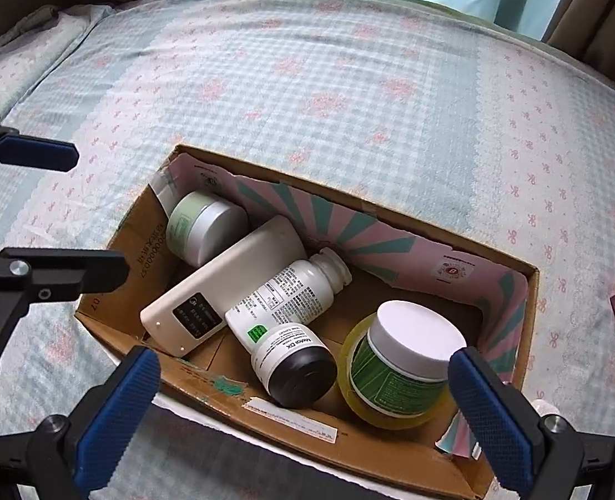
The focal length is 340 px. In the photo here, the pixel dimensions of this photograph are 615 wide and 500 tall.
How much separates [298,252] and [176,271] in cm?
13.2

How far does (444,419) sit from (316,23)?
23.62 inches

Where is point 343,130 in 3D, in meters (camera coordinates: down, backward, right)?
(-0.144, -0.394, 0.044)

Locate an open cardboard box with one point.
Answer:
[358, 451]

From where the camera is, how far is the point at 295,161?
385 mm

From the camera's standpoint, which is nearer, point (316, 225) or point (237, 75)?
point (316, 225)

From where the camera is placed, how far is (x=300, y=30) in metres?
0.491

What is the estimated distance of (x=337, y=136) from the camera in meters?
0.391

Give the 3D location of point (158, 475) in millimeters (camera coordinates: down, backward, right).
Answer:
(229, -267, -150)

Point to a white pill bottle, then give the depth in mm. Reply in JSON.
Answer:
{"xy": [291, 296], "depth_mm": 278}

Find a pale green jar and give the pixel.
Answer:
[197, 227]

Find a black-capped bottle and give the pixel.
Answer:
[297,363]

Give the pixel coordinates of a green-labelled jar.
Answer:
(399, 357)

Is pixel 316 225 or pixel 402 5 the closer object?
pixel 316 225

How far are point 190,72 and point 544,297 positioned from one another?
60.3 centimetres

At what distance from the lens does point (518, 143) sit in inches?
14.23

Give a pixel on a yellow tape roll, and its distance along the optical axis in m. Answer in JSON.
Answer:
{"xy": [358, 402], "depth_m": 0.238}

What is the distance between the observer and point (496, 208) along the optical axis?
0.341 m

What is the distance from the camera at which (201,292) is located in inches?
11.07

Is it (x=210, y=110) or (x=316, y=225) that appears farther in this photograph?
(x=210, y=110)

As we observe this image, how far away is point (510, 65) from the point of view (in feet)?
1.364

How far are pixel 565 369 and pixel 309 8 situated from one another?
2.218ft

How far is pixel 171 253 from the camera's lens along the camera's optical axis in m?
0.323
